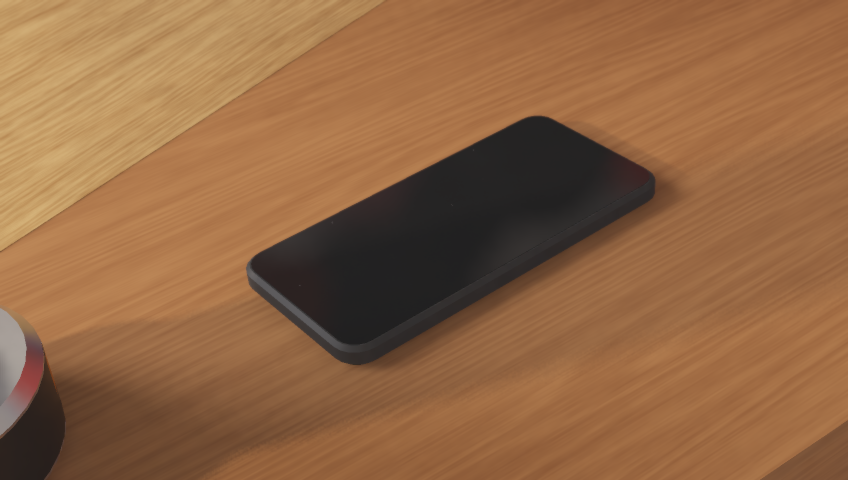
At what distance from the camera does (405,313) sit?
0.427 meters

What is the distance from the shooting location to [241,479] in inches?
15.15

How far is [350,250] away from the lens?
45.6 cm

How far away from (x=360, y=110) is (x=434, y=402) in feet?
0.587

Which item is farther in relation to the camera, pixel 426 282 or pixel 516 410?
pixel 426 282

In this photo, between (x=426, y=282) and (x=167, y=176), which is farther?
(x=167, y=176)

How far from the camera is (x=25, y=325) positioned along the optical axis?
39.7cm

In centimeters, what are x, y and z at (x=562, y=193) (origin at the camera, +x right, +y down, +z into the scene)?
(4.9, -1.7, 47.4)

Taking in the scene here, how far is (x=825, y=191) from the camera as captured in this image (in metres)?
0.476

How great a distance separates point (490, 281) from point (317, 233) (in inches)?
2.64

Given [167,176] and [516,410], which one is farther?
[167,176]

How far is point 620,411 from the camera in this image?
1.295ft

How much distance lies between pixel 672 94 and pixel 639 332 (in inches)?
5.87

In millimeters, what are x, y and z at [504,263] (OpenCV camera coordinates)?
(27, 8, 444)

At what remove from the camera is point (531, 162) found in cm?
49.1

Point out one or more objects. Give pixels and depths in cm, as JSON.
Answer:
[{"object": "phone", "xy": [446, 237], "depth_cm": 45.8}]

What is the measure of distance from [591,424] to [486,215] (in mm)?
102

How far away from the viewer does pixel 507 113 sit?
21.12 inches
